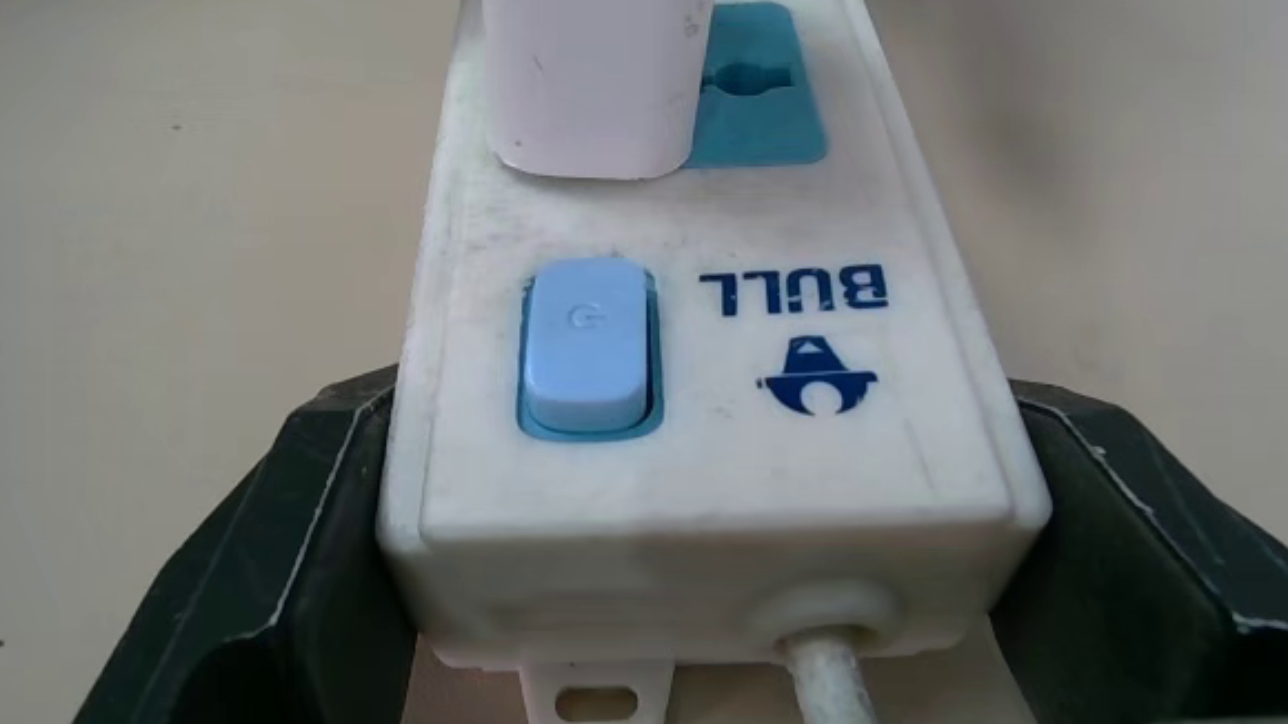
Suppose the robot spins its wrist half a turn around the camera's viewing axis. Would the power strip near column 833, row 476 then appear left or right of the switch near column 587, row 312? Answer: left
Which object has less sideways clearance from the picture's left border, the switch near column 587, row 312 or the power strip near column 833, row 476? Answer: the switch
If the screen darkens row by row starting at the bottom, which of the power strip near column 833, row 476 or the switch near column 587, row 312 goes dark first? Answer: the power strip
